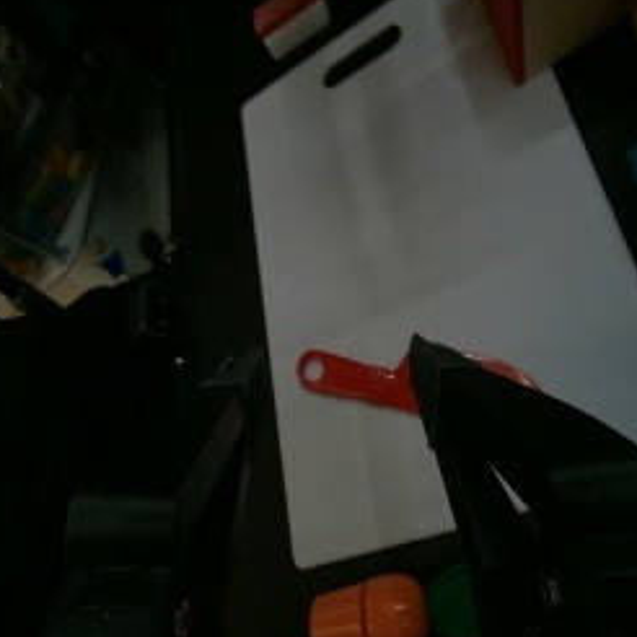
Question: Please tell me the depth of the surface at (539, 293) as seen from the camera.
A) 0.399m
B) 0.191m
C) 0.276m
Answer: C) 0.276m

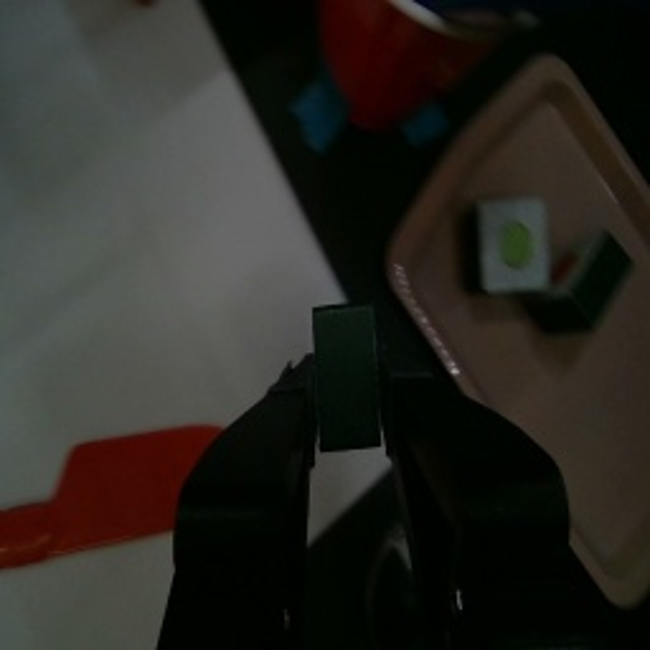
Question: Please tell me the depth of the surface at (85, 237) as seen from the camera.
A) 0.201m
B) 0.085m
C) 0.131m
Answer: A) 0.201m

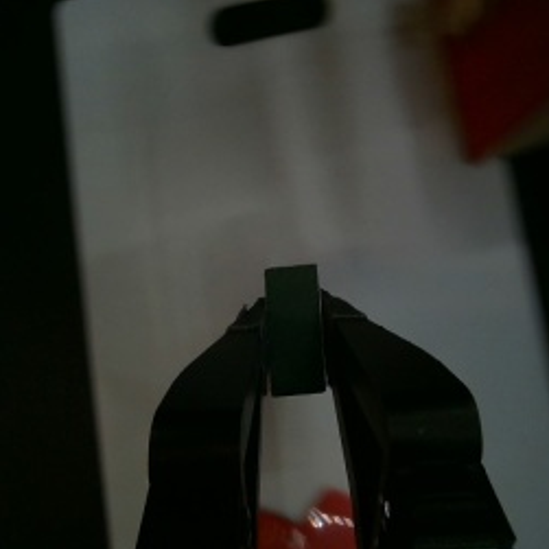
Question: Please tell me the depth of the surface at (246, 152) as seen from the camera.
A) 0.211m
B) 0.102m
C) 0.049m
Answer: A) 0.211m

